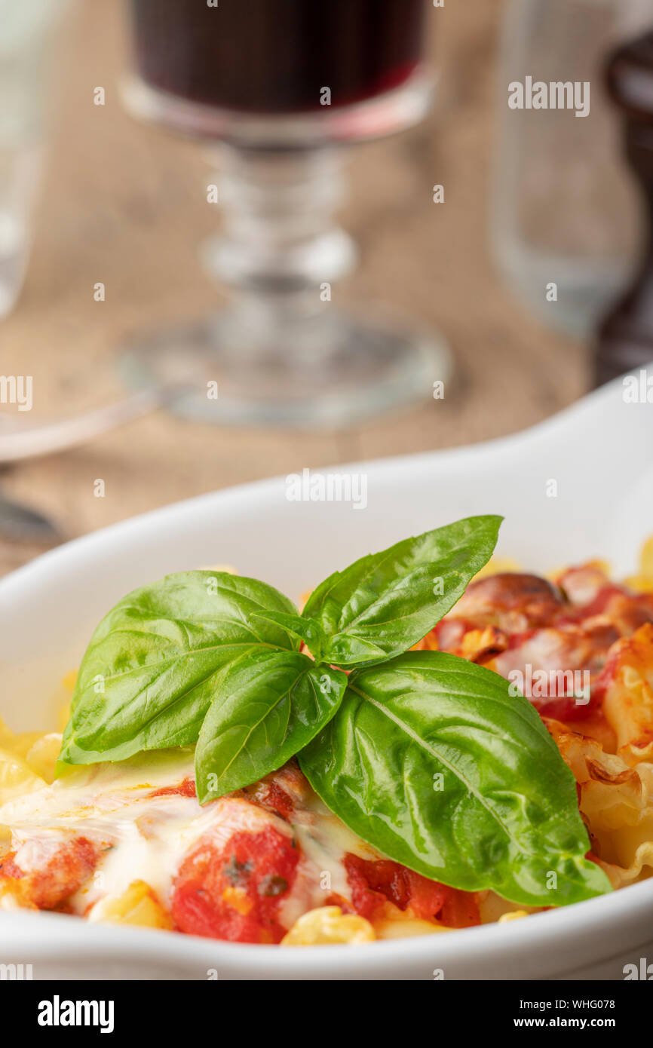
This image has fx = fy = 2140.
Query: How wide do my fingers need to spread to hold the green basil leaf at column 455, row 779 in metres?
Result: about 0.032 metres
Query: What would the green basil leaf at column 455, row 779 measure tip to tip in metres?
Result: about 0.052 metres
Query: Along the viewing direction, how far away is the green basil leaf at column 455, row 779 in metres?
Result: about 0.342 metres
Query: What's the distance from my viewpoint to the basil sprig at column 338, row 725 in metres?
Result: about 0.353 metres
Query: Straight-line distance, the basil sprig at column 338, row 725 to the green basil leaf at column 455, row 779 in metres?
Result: about 0.023 metres
